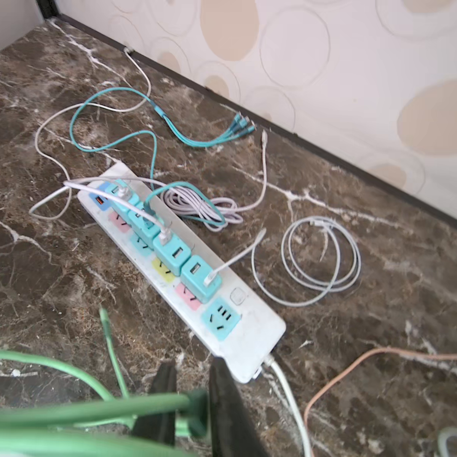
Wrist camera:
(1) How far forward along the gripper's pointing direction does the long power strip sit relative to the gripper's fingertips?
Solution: 135 millimeters
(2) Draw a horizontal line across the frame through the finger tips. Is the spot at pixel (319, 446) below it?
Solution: yes
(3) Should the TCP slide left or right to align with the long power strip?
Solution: right
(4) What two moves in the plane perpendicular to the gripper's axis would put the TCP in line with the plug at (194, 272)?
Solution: 4 millimeters right; 70 millimeters down
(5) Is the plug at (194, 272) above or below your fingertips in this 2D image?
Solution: above
